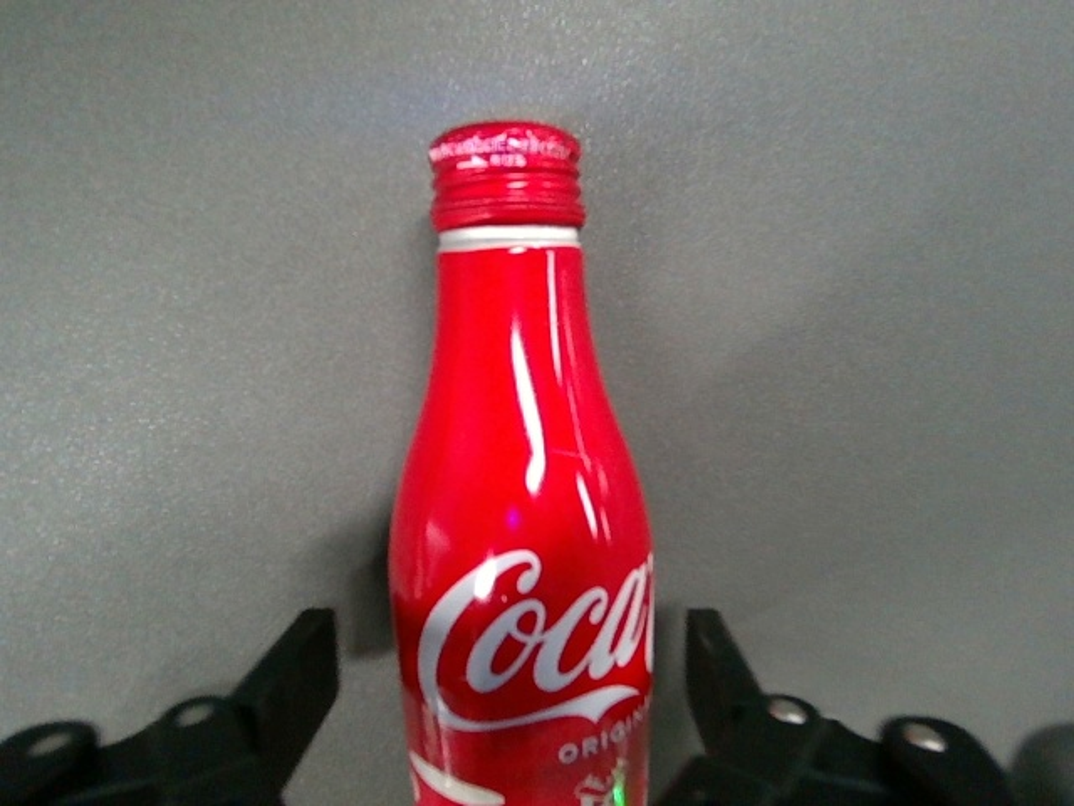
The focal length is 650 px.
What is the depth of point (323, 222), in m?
0.138
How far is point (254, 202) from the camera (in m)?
0.136
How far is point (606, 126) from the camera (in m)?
0.143
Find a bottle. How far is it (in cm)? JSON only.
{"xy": [521, 554], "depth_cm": 10.1}
